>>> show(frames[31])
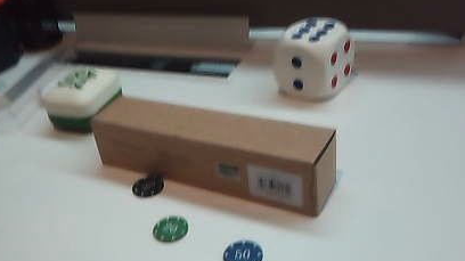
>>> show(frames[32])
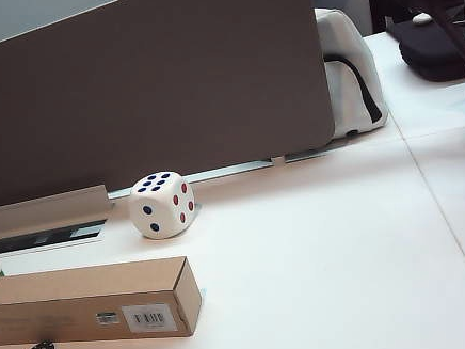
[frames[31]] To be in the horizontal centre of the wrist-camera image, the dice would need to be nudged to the left.
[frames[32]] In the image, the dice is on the left.
